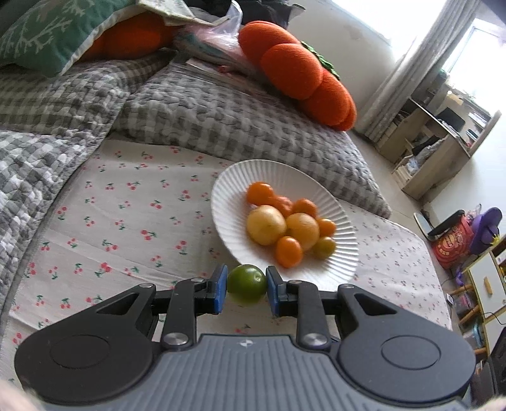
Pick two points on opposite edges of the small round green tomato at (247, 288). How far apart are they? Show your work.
True size ≈ 2.4 cm
Edge pixels: (247, 264), (247, 303)
Size in the image = 303 − 264 = 39 px
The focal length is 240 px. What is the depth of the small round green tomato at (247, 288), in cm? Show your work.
Distance from the camera = focal length × true size ÷ size in the image = 240 × 2.4 ÷ 39 = 14.8 cm
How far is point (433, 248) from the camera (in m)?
1.310
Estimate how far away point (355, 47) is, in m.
1.630
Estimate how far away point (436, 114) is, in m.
1.699
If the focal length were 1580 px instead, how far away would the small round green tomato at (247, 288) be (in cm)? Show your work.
Distance from the camera = focal length × true size ÷ size in the image = 1580 × 2.4 ÷ 39 = 97.2 cm
